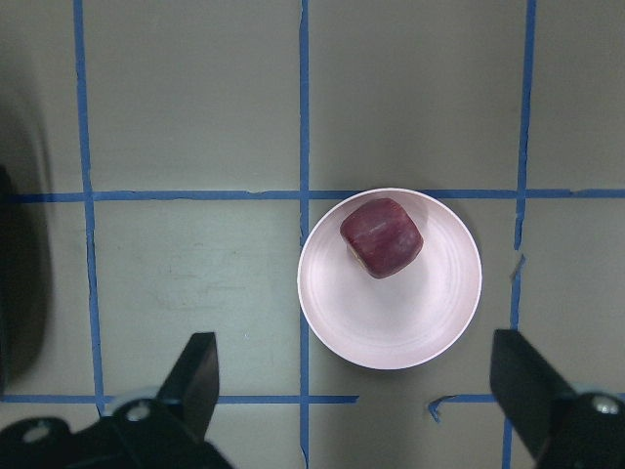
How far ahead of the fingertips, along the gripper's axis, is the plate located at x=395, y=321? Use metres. 0.338 m more.
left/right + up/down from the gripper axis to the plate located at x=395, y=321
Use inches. You'd move 2.6 in to the right and 5.3 in down.
